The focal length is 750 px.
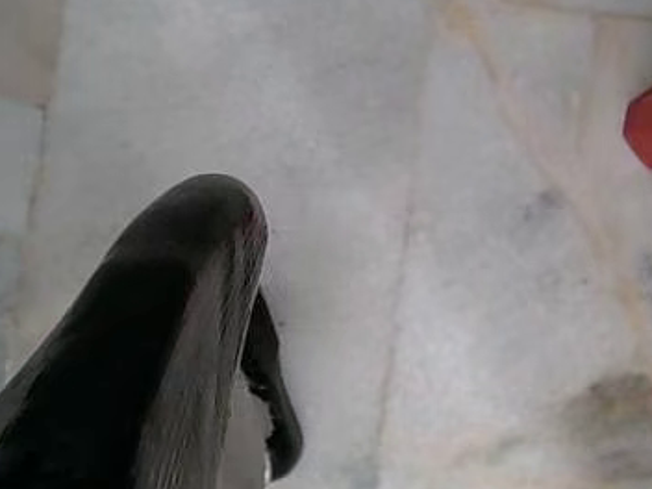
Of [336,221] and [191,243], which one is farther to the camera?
[336,221]

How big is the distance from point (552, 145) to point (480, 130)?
2.54 inches

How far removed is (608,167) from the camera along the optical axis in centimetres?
64.0

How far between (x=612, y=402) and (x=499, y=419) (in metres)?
0.10

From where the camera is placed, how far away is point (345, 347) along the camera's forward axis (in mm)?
644

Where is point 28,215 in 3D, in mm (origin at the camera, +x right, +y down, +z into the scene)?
(-251, -25, 635)

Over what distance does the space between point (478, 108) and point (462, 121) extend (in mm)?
19

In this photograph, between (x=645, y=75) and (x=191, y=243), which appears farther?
(x=645, y=75)

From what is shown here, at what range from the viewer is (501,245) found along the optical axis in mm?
642

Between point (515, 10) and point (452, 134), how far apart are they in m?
0.12

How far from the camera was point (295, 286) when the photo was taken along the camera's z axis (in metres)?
0.64

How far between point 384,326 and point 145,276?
1.895 ft

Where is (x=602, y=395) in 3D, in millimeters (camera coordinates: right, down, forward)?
(239, 129, 651)

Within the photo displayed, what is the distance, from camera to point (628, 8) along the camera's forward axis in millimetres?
634

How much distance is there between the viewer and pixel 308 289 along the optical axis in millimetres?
641

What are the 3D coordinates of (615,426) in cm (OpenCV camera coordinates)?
(25.0, 15.6, 65.2)

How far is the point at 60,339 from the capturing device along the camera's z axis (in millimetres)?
68

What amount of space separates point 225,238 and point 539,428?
62.0 cm

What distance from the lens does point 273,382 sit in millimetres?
629

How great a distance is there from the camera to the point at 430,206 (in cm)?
64.0
